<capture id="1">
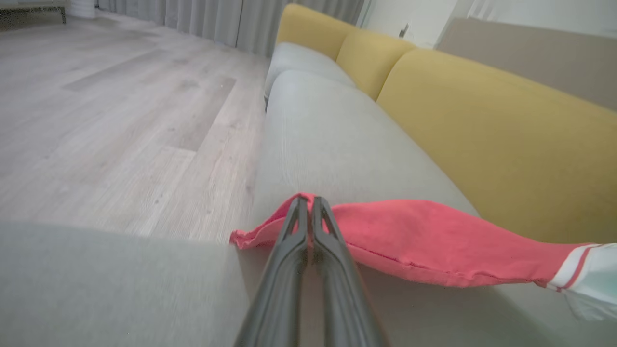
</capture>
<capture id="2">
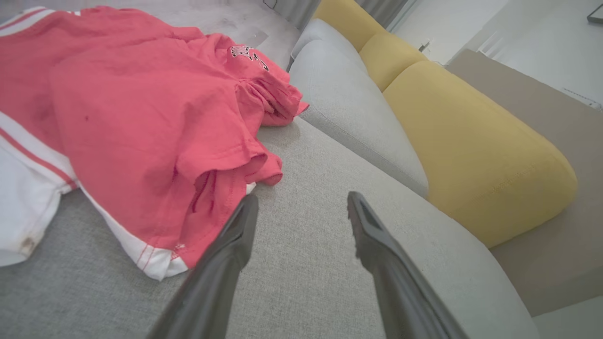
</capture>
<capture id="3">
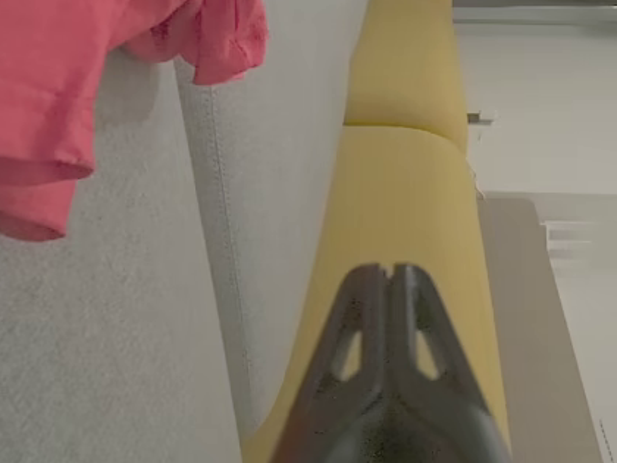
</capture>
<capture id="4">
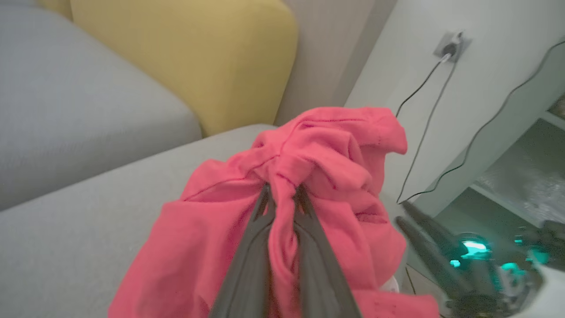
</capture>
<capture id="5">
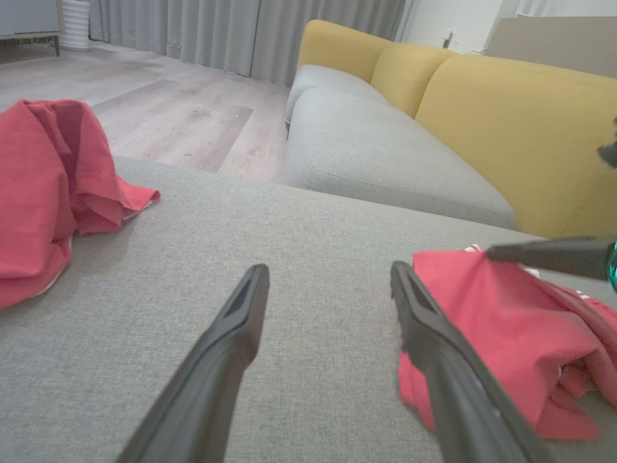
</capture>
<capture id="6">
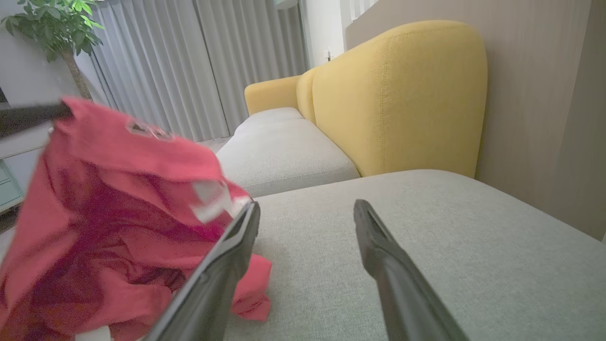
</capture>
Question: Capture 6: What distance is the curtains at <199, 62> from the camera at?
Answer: 334.9 centimeters

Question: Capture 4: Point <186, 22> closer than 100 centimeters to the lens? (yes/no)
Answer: Yes

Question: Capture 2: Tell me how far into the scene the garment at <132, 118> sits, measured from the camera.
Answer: 15.0 centimeters

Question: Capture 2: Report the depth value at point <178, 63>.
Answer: 20.5 centimeters

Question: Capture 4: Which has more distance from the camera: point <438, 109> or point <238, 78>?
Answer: Point <438, 109>

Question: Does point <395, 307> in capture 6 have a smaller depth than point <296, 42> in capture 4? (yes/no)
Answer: Yes

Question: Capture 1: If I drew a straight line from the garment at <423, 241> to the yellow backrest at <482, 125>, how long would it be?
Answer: 69.6 centimeters

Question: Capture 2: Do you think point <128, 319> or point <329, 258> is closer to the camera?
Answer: Point <128, 319>

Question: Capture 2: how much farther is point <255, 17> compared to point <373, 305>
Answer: 203.1 centimeters

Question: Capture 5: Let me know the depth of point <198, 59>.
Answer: 345.8 centimeters

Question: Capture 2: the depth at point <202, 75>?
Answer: 21.5 centimeters

